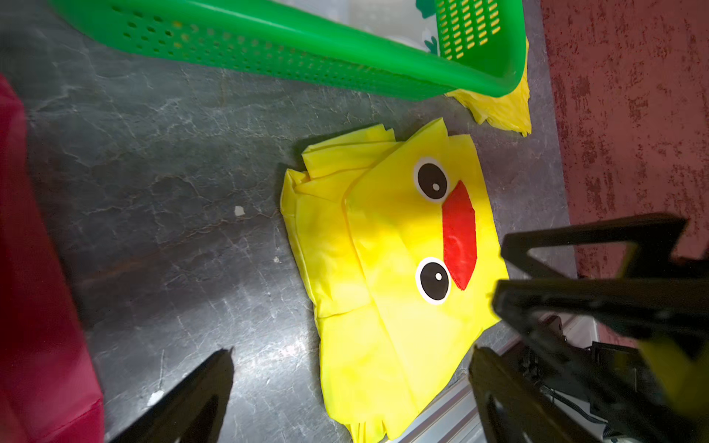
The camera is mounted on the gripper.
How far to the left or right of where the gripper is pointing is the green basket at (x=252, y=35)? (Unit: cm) left 4.2
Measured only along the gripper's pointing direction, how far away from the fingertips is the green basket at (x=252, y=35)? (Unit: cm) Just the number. 6.4
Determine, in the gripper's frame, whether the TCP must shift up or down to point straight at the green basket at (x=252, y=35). up
